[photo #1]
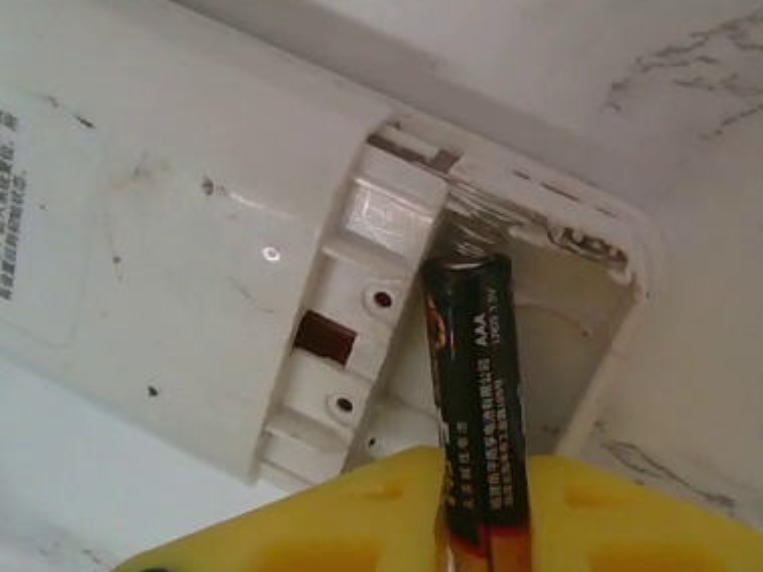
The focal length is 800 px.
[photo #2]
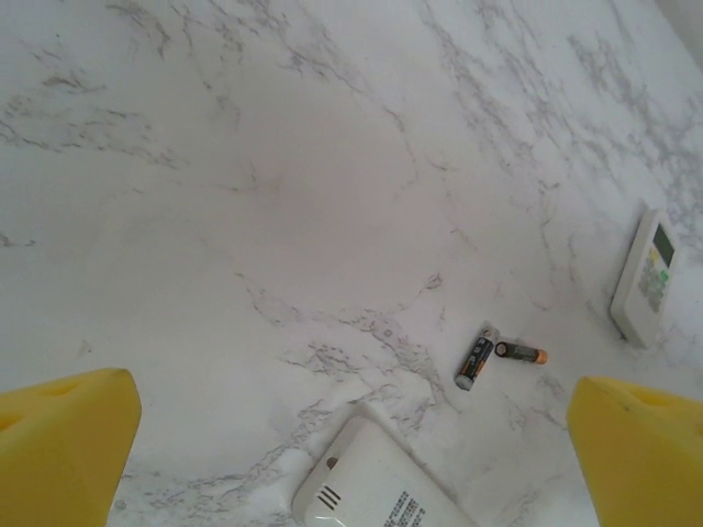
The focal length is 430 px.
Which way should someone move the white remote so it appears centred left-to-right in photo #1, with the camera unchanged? Right.
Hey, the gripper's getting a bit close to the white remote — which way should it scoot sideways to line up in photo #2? Right.
